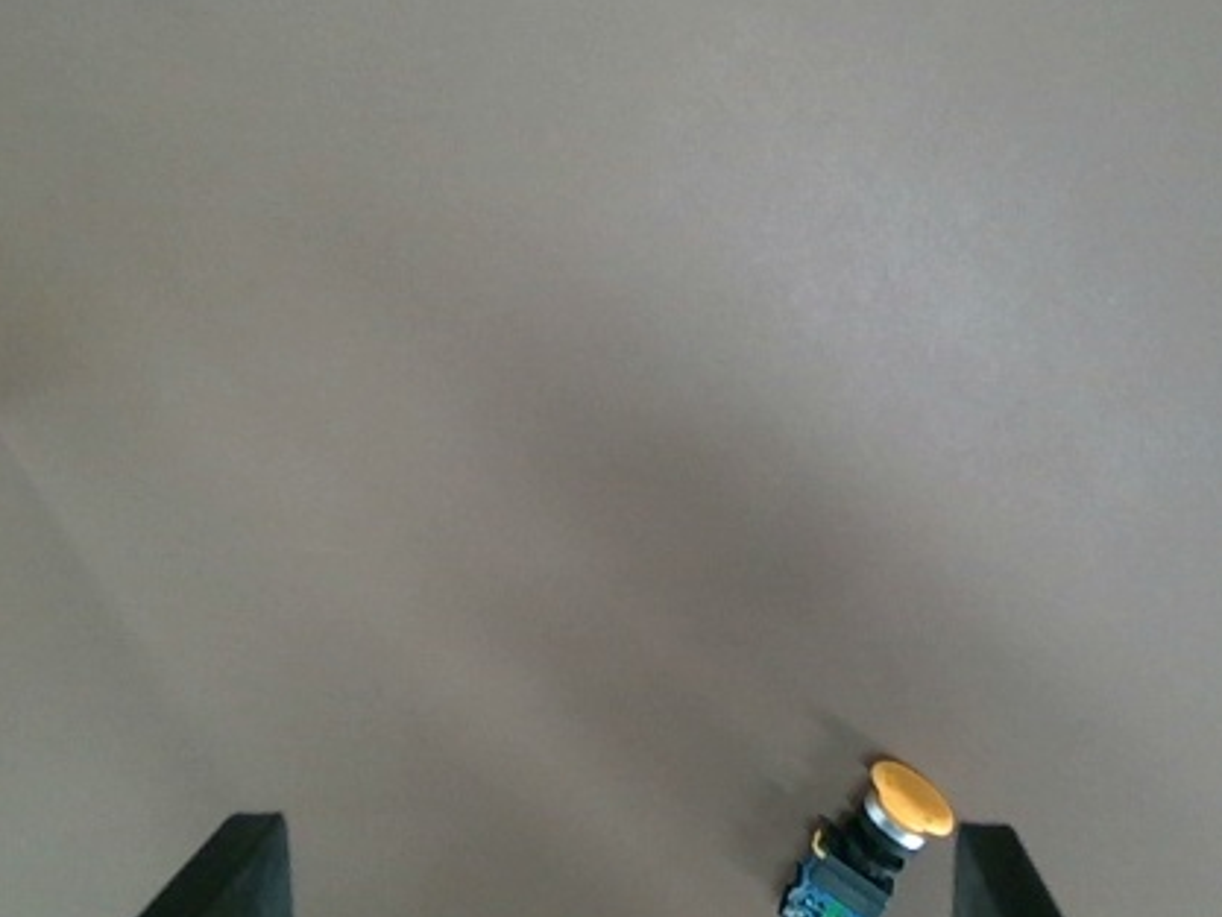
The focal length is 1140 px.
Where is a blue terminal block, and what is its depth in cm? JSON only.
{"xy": [833, 903], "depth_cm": 46.0}
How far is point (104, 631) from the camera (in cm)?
52.8
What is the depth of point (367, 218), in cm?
49.7
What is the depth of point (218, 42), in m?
0.501
